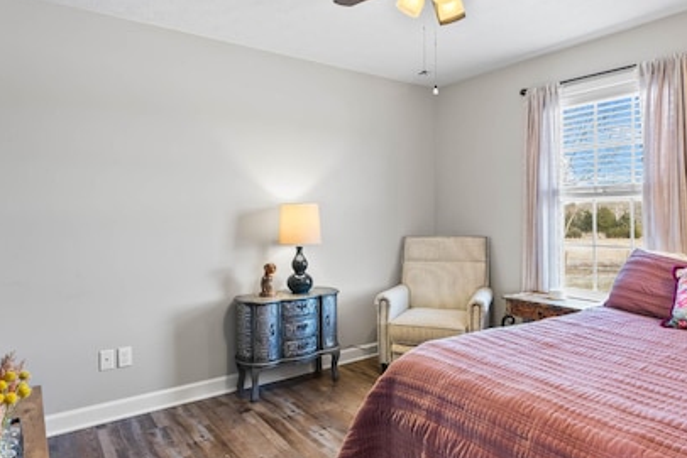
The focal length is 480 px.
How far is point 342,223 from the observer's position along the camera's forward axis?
4.13 meters

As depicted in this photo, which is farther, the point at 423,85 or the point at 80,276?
the point at 423,85

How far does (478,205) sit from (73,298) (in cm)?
308

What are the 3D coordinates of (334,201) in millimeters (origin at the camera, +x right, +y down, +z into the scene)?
(-59, -238, 4075)

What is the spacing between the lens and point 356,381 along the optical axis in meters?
3.78

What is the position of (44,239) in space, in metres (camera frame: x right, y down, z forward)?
(-1.71, 0.04, 3.04)

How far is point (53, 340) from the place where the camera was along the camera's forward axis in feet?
10.1

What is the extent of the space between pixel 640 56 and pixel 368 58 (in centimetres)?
198

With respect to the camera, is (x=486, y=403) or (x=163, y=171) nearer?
(x=486, y=403)

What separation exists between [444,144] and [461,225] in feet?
2.67

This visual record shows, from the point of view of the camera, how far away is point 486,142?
13.5ft

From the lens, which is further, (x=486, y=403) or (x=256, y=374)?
(x=256, y=374)

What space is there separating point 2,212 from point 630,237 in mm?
3894

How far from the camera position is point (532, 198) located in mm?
3617

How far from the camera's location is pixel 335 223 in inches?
161

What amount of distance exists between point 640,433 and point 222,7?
9.63ft

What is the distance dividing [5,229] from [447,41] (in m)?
2.97

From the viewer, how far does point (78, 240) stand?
10.3 feet

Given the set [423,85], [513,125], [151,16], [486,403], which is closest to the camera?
[486,403]

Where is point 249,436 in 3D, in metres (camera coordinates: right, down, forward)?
(-0.52, 1.18, 2.96)

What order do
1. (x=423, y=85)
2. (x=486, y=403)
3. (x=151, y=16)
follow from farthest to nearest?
(x=423, y=85) > (x=151, y=16) > (x=486, y=403)

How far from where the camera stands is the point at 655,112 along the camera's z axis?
2.84 m

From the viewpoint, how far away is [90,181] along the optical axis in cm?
315
